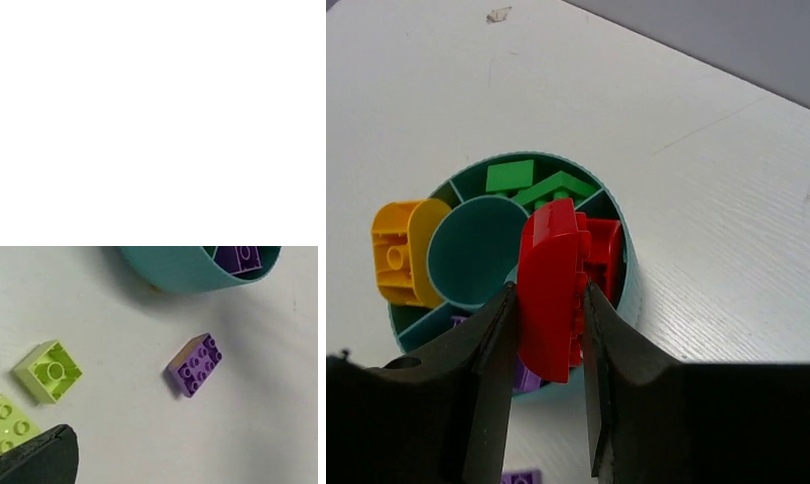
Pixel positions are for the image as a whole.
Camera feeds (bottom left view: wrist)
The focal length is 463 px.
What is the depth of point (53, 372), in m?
0.323
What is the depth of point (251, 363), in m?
0.542
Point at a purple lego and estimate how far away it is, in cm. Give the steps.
Location: (197, 363)
Endpoints: (180, 350), (208, 375)
Apparent span = √((208 - 180)² + (375 - 350)²) = 38 px
Actual span ≈ 3.5 cm
Depth = focal length × actual span / apparent span = 463 × 3.5 / 38 = 42.6 cm
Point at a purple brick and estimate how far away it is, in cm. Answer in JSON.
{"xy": [237, 253], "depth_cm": 36.6}
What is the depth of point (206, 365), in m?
0.444
